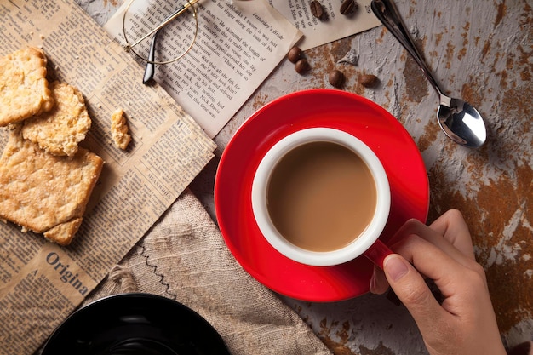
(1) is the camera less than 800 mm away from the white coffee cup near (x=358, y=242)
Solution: Yes
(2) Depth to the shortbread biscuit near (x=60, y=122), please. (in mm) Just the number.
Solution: 549
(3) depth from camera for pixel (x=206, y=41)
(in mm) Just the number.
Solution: 567
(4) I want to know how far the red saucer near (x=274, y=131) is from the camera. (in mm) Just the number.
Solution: 528
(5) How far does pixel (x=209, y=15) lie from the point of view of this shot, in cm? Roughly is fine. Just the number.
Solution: 57
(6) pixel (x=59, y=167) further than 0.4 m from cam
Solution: Yes
